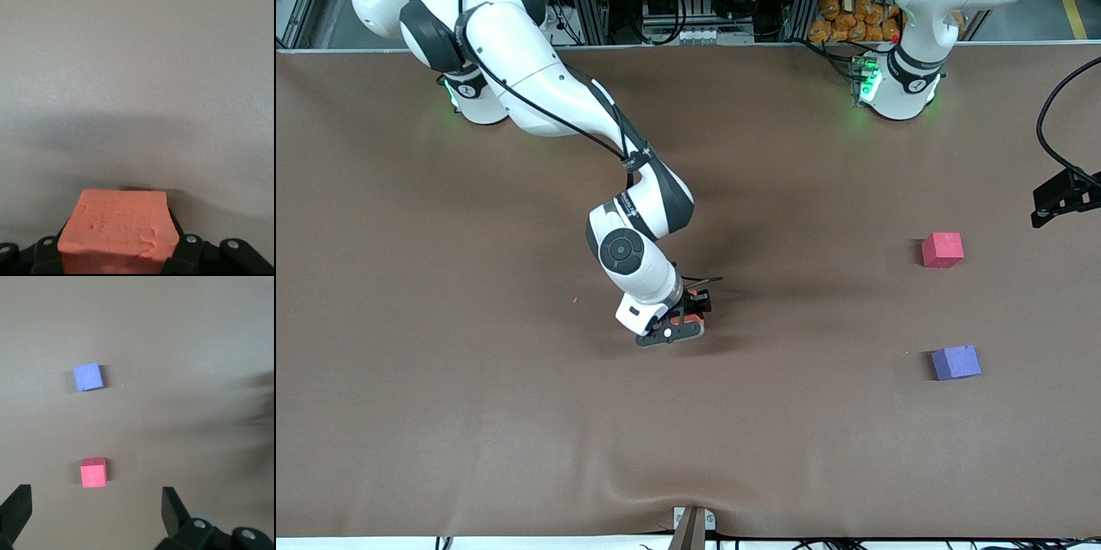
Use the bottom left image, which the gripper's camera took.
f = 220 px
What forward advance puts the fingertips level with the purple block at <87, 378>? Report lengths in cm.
39.2 cm.

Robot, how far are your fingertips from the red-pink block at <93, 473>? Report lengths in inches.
16.6 in.

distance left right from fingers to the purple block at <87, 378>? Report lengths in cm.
Left by 4.9 cm.

